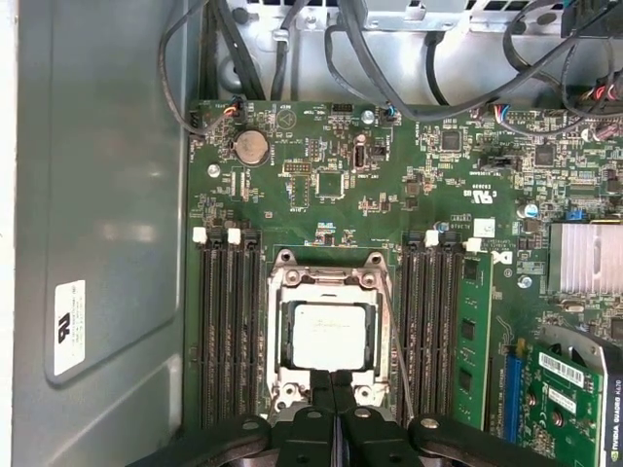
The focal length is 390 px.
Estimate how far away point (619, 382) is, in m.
0.169
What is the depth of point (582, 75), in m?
0.244
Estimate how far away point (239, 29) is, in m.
0.255
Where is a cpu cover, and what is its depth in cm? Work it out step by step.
Location: (326, 283)
Edges: (267, 330), (395, 330)
Size in pixels = 395 − 267 = 128 px
Physical size ≈ 8.0 cm
Distance = focal length × physical size ÷ size in pixels = 390 × 8.0 ÷ 128 = 24.4 cm
